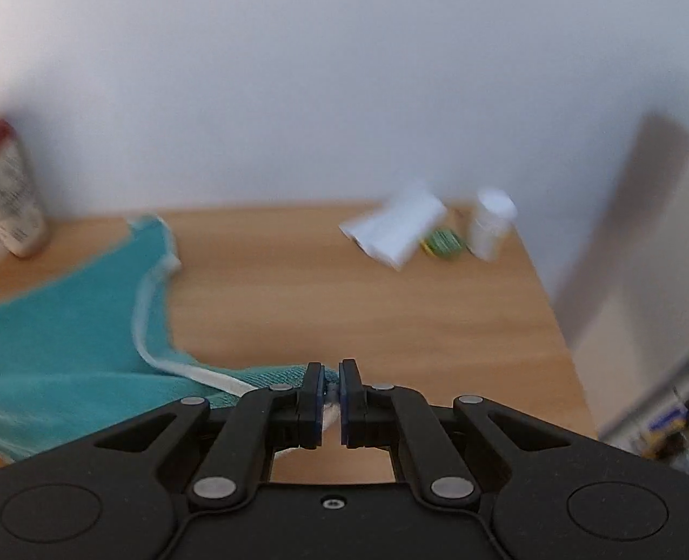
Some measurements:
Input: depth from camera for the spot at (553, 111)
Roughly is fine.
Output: about 37 centimeters
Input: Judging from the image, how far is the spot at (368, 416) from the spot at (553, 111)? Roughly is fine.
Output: about 41 centimeters
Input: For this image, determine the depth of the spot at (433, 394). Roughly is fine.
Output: about 35 centimeters
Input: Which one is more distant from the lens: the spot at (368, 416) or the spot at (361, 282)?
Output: the spot at (361, 282)
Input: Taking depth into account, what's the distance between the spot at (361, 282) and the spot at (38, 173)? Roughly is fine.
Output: about 42 centimeters
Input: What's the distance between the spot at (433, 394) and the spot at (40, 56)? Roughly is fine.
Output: about 52 centimeters
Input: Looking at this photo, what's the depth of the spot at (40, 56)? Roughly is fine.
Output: about 27 centimeters
